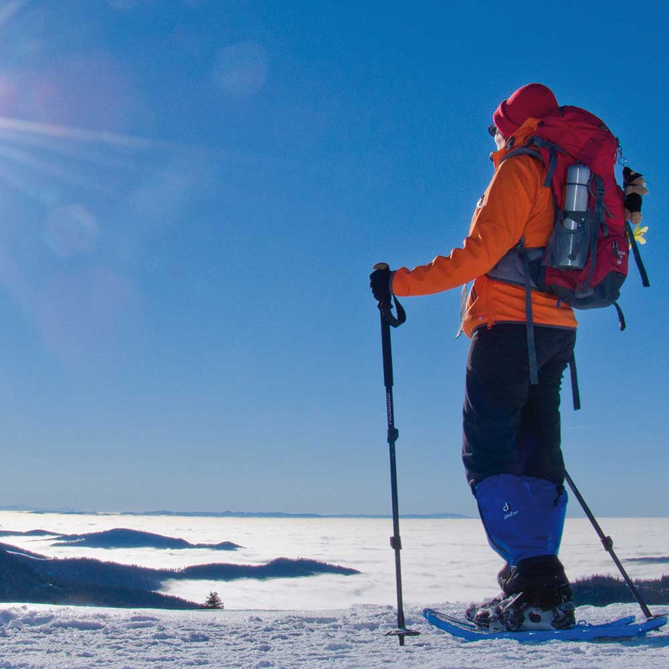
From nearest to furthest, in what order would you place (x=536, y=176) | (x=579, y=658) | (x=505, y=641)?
(x=579, y=658), (x=505, y=641), (x=536, y=176)

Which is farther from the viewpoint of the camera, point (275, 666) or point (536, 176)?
point (536, 176)

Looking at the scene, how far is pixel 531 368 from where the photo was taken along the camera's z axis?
10.2 ft

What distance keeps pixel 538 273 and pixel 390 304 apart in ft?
2.66

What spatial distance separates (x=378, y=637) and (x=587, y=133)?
114 inches

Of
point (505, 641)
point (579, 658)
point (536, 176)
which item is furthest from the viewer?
point (536, 176)

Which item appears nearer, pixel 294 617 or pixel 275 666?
pixel 275 666

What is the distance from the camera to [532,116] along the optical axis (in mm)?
3410

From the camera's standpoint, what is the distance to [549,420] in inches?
135

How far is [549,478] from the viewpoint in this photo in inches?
131

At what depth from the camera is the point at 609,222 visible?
3.20 meters

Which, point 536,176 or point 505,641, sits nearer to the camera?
point 505,641

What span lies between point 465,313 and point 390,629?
1848 mm

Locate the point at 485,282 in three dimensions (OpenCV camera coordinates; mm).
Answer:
(840, -289, 3340)

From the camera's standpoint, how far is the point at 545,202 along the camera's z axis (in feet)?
10.6

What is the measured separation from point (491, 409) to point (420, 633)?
4.07ft

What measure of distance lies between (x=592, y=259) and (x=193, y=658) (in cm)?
265

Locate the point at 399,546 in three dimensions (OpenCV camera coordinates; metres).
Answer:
(0.36, 1.18, 3.33)

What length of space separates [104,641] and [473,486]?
2046mm

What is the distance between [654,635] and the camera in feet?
9.16

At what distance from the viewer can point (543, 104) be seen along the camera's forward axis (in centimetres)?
339

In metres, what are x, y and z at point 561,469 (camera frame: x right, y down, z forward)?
(1.29, 0.77, 3.39)

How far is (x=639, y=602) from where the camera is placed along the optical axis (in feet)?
11.2
